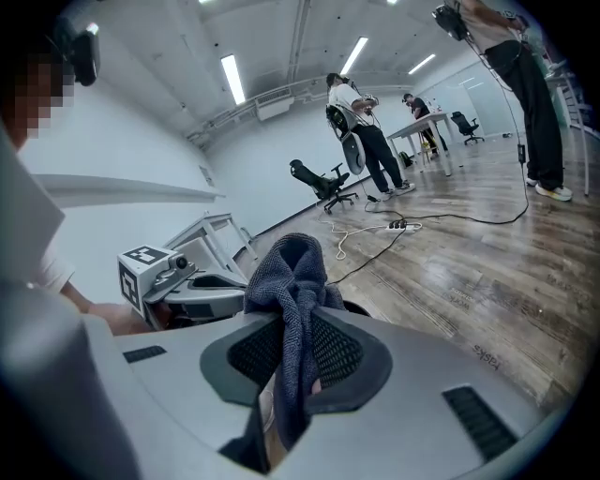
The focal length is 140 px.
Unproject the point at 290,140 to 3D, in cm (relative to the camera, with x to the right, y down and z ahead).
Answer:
(-20.1, -241.9, 305.6)

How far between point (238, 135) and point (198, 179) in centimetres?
160.5

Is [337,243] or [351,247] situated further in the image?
[337,243]

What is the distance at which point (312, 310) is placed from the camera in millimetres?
95

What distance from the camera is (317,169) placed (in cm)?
330.6

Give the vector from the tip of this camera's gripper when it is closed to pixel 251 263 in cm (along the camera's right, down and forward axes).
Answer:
(-64.7, 29.3, 181.4)

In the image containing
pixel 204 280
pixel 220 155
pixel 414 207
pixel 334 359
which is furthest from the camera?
pixel 220 155

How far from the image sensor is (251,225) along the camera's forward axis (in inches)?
138.33

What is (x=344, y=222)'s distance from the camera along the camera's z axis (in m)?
1.562

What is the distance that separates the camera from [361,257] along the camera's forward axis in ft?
2.789

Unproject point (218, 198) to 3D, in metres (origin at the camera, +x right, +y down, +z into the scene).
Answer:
(-1.891, -0.976, 3.060)

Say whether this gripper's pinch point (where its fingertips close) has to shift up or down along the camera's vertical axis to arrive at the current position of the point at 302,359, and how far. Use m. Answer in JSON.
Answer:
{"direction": "down", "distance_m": 0.037}

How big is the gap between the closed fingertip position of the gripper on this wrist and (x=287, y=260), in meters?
0.037

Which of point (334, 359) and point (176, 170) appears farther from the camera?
point (176, 170)

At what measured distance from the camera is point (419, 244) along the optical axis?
2.129ft

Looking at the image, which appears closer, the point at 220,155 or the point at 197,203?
the point at 197,203

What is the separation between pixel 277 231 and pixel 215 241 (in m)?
1.894

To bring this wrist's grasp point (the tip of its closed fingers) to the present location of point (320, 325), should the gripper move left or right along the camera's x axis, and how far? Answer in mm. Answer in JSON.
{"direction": "right", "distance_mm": 21}

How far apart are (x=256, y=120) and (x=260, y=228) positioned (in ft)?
9.004

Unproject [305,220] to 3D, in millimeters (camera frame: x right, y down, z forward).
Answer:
(126, -346, 2643)

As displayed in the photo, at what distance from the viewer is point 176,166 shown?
1680 millimetres

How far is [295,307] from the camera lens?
0.305 feet

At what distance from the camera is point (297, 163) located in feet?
6.379

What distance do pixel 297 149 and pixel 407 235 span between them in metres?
3.281

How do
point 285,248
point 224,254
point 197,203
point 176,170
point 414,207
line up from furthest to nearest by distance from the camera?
1. point 197,203
2. point 176,170
3. point 224,254
4. point 414,207
5. point 285,248

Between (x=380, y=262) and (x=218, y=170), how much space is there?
12.664 feet

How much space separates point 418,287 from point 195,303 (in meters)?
0.696
